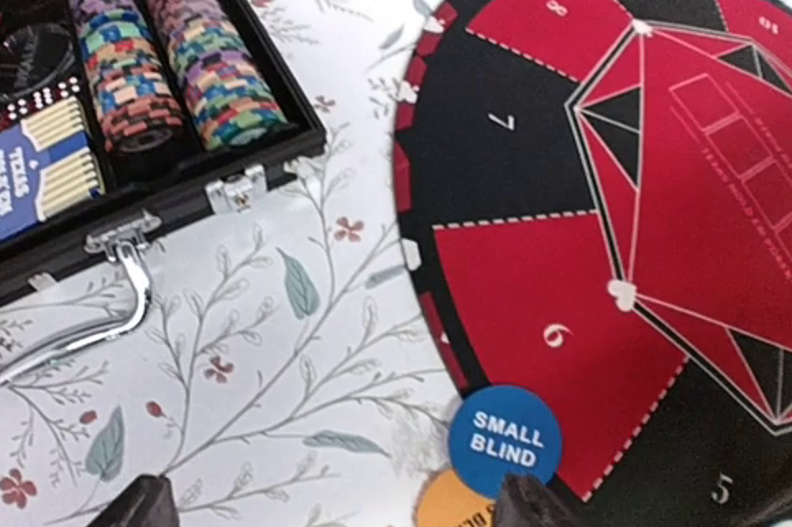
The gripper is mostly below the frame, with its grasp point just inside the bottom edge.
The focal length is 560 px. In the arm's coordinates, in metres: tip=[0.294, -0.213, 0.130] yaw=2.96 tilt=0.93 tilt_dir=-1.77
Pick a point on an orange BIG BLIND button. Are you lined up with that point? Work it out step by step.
Orange BIG BLIND button: at (454, 516)
Going straight down, the gripper lands at: (325, 499)
Offset right in the image ≈ 0.051 m
Offset up in the image ≈ -0.008 m
Image right, in the arm's axes = (cos(yaw), sin(yaw)) = (cos(2.96), sin(2.96)) = (-0.984, 0.181)
Image up, in the arm's axes = (-sin(yaw), cos(yaw)) = (-0.181, -0.984)
Move = offset right * image right + offset up * image up = 0.051 * (-0.984, 0.181) + (-0.008) * (-0.181, -0.984) = (-0.049, 0.017) m
Goal = tip + move = (0.294, -0.213) + (-0.049, 0.017) = (0.245, -0.196) m
Distance to move = sqrt((-0.049)^2 + 0.017^2) = 0.052 m
Lined up (within 0.02 m)? 0.052 >= 0.02, so no
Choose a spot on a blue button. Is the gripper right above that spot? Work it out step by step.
Blue button: at (505, 432)
Going straight down, the gripper lands at: (325, 499)
Offset right in the image ≈ 0.074 m
Offset up in the image ≈ 0.026 m
Image right, in the arm's axes = (cos(yaw), sin(yaw)) = (cos(2.96), sin(2.96)) = (-0.984, 0.181)
Image up, in the arm's axes = (-sin(yaw), cos(yaw)) = (-0.181, -0.984)
Move = offset right * image right + offset up * image up = 0.074 * (-0.984, 0.181) + 0.026 * (-0.181, -0.984) = (-0.078, -0.012) m
Goal = tip + move = (0.294, -0.213) + (-0.078, -0.012) = (0.216, -0.225) m
Distance to move = sqrt((-0.078)^2 + (-0.012)^2) = 0.079 m
Lined up (within 0.02 m)? 0.079 >= 0.02, so no
